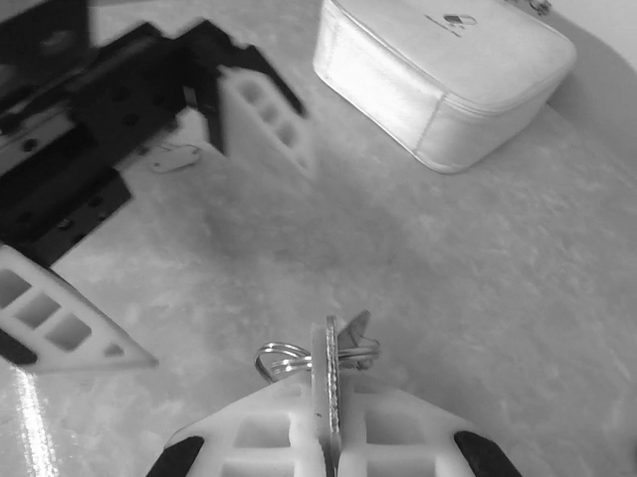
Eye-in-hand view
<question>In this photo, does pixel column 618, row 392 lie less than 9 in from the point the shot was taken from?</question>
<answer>no</answer>
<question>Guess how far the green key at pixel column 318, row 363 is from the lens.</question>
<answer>about 2.0 in</answer>
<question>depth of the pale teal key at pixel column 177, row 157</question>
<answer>about 15.5 in</answer>
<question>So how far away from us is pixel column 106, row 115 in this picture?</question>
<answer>about 6.1 in</answer>
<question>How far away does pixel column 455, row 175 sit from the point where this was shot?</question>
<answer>about 17.6 in</answer>
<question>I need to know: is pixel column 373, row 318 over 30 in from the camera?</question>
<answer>no</answer>
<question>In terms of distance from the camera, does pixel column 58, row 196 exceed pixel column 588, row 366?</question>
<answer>no</answer>
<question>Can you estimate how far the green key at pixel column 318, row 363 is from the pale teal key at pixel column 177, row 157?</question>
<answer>about 15.2 in</answer>
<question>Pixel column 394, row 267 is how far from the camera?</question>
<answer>about 14.4 in</answer>
